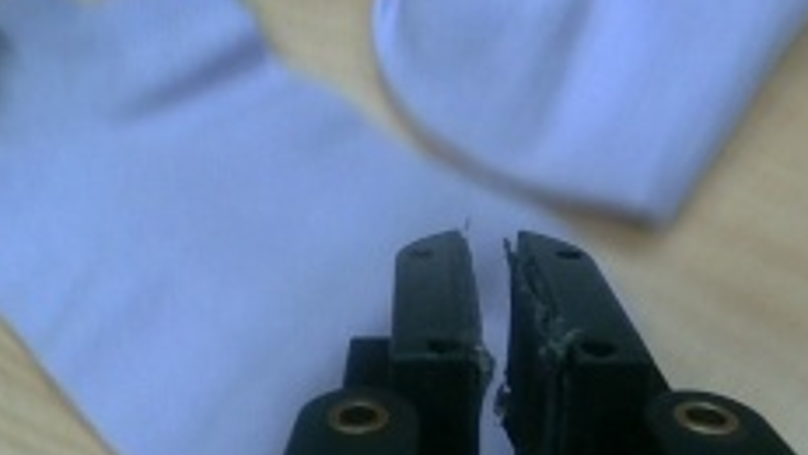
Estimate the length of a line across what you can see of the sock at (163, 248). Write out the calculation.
Real size ≈ 8.2 cm
Edge pixels: (50, 374), (313, 83)
Apparent size = √((313 - 50)² + (374 - 83)²) = 392 px
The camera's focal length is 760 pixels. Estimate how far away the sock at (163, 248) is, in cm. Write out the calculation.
Distance from the camera = focal length × real size / apparent size = 760 × 8.2 / 392 = 15.9 cm
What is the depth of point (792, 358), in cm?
13.9
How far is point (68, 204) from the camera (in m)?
0.16
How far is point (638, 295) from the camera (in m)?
0.15
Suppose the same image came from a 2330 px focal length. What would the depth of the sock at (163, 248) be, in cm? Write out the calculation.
Distance from the camera = focal length × real size / apparent size = 2330 × 8.2 / 392 = 48.7 cm
